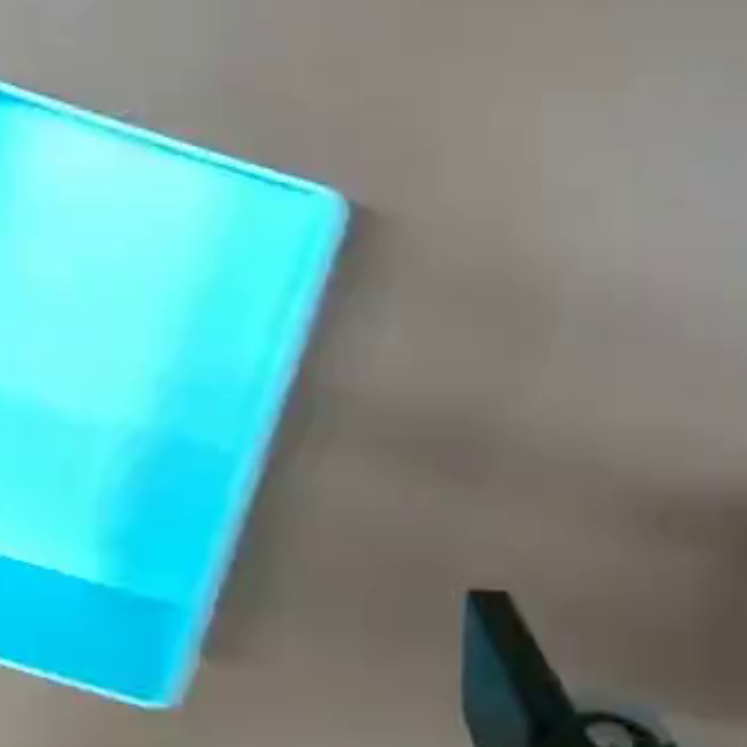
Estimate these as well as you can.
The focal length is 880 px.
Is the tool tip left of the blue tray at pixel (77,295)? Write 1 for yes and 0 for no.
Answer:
0
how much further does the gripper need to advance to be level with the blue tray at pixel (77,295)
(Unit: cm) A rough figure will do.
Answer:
About 41 cm, forward only.
